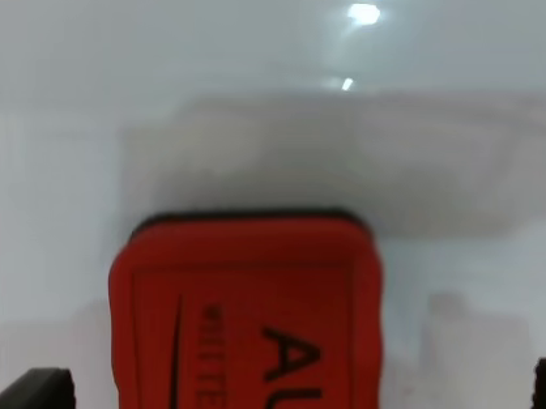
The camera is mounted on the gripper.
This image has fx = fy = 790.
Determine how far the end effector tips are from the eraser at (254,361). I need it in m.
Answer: The gap is 0.034 m.
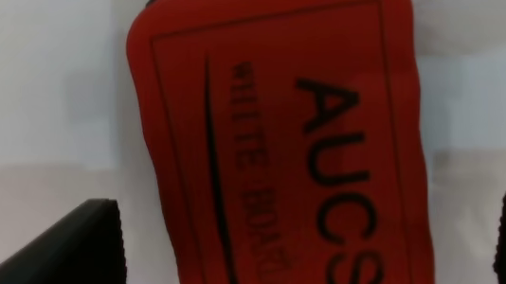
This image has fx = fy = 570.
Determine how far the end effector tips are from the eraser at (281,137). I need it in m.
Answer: The gap is 0.024 m.
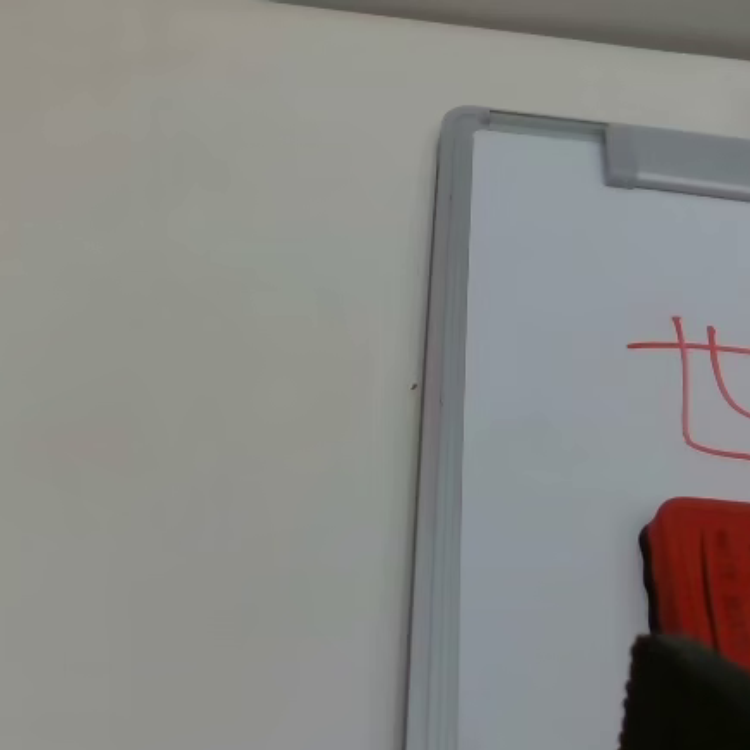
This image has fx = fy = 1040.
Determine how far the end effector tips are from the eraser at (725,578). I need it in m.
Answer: The gap is 0.302 m.
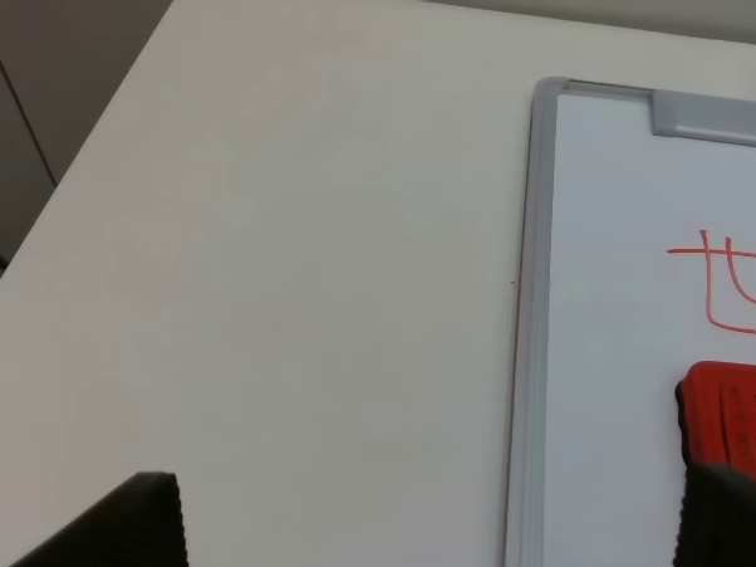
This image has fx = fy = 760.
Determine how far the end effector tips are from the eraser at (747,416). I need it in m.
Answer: The gap is 0.305 m.
